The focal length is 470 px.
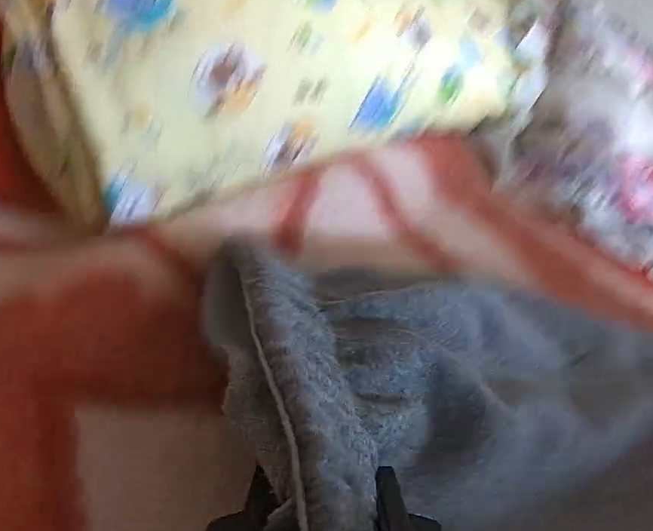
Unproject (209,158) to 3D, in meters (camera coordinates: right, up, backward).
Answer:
(-0.049, 0.047, -0.191)

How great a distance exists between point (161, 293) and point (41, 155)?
0.323 feet

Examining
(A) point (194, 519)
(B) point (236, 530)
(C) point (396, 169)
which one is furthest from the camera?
(C) point (396, 169)

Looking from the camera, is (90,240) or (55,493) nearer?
(55,493)

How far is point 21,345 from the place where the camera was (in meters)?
0.145

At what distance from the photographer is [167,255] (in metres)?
0.188

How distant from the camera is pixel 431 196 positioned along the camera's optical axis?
29.1 cm

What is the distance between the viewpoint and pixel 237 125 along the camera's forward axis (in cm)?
19.2

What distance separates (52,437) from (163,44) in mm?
154

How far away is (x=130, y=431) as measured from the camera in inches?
5.59

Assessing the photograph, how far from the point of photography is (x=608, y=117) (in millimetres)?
340

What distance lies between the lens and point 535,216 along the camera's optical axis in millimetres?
329

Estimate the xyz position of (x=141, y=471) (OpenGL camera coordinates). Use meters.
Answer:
(-0.062, -0.066, -0.135)

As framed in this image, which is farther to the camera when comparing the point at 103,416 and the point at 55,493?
the point at 103,416

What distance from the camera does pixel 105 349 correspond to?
0.157 m

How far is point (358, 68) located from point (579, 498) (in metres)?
0.220

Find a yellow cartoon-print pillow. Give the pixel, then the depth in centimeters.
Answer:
[253,39], 18.4 centimeters

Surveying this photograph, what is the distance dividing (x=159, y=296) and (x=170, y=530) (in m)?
0.090
